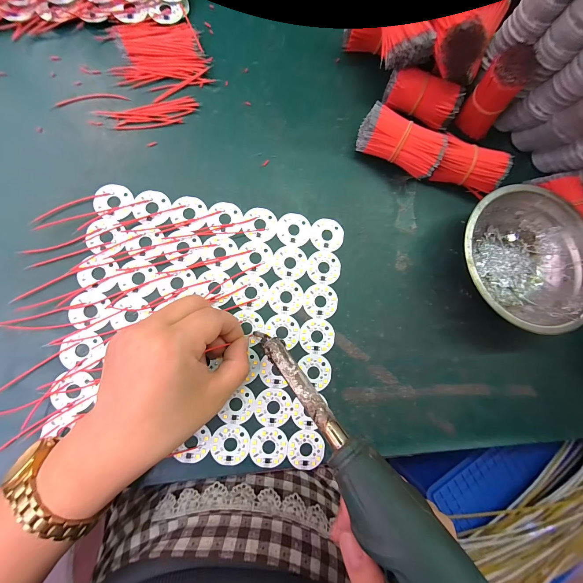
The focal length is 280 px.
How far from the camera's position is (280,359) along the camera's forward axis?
7.73 inches

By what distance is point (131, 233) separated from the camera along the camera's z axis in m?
0.231

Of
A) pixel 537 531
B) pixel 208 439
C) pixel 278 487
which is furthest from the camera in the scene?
pixel 537 531

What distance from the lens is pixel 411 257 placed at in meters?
0.262

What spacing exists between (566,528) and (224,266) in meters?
1.086

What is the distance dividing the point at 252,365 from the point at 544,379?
278 millimetres

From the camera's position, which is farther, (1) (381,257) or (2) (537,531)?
(2) (537,531)

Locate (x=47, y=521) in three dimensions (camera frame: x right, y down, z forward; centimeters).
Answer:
(-13.6, 12.8, 15.3)

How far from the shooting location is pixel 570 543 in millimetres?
694

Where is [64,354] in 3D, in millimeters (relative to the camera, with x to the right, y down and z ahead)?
(-176, 49, 214)

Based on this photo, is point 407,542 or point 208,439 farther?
point 208,439

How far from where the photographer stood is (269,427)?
8.93 inches

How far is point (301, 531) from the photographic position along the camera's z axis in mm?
256

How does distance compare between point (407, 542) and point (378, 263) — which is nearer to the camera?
point (407, 542)

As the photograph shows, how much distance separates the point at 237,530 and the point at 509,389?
281 mm

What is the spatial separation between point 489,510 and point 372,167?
36.33 inches

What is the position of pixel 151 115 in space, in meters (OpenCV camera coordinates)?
(-0.125, -0.157, 0.246)

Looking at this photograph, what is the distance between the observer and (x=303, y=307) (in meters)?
0.242

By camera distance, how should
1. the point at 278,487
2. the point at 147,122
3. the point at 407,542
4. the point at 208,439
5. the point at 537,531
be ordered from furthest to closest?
the point at 537,531 → the point at 278,487 → the point at 147,122 → the point at 208,439 → the point at 407,542

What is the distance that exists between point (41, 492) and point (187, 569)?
14.0cm

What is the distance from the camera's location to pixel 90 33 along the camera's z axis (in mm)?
247

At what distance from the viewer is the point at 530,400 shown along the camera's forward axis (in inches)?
10.23

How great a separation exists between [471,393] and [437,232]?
15.4cm
